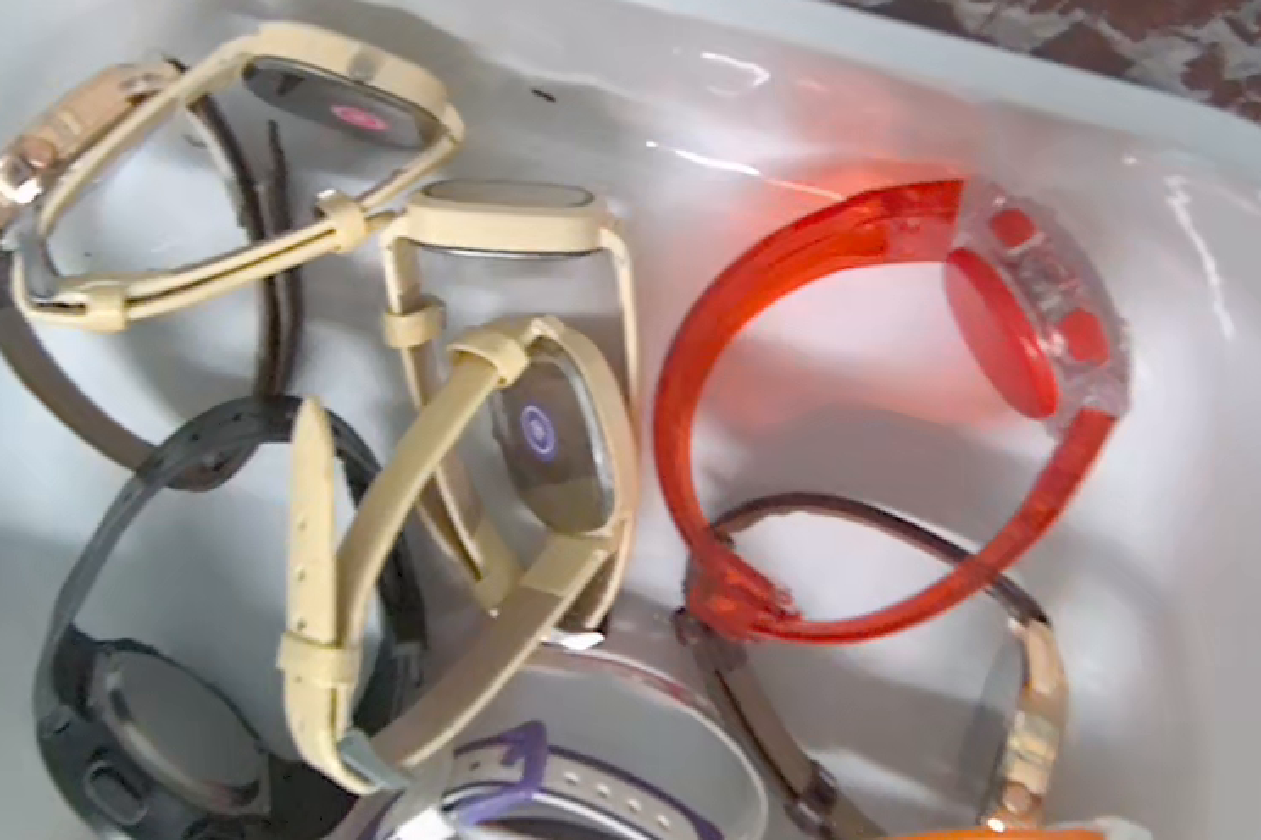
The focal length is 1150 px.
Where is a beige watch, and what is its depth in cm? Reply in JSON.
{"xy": [522, 364], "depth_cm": 18.8}
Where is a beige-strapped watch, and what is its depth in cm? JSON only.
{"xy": [477, 217], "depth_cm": 17.9}
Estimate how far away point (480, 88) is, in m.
0.20
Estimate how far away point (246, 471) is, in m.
0.22
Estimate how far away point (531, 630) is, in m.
0.19
